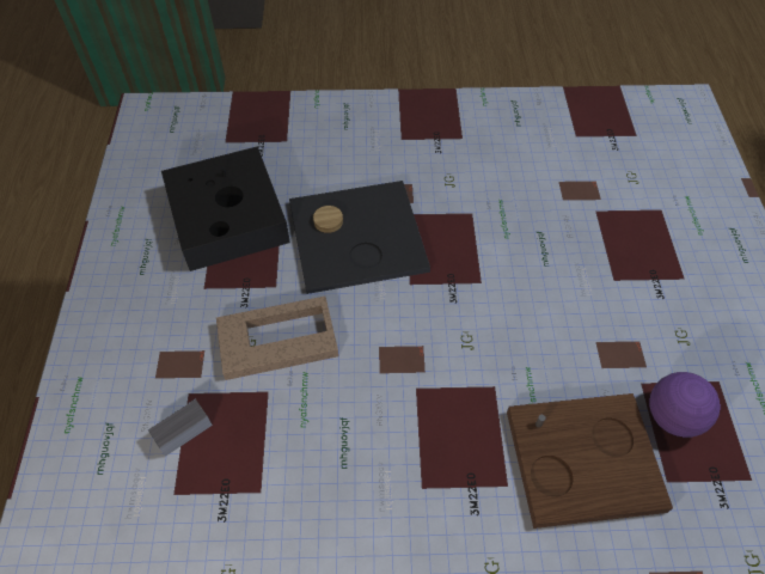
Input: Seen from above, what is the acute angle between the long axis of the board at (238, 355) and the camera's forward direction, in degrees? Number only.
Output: 76
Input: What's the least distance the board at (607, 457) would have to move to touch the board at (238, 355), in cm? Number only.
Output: 19.6
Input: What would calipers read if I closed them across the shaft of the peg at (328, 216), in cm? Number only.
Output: 3.7
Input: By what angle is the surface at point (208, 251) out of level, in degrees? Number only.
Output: 90
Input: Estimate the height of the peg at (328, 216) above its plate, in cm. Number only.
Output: 0.9
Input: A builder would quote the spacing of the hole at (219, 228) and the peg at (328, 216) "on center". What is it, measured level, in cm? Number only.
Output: 13.4
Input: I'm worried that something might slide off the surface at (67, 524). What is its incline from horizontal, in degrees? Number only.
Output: 0
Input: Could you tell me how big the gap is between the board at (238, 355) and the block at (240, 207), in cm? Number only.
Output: 8.8
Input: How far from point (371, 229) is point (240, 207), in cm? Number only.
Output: 16.4
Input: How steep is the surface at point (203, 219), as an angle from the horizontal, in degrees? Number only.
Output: 0
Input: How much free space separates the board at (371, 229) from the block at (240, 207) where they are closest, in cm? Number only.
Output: 0.9
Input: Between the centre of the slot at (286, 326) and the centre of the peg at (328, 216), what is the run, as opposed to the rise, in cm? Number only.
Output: 16.5
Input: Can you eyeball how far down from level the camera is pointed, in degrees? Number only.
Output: 56
